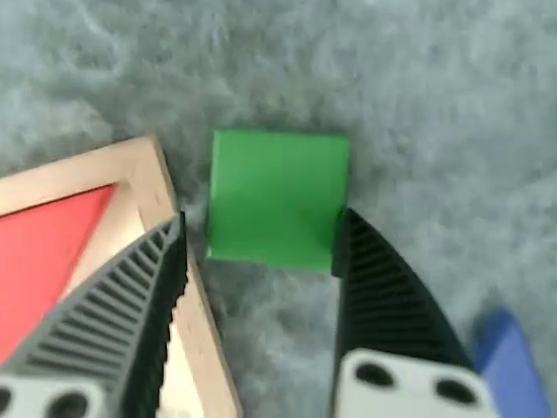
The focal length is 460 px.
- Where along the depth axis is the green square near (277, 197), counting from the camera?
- around 11.8 centimetres
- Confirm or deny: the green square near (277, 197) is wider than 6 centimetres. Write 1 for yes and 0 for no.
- 0
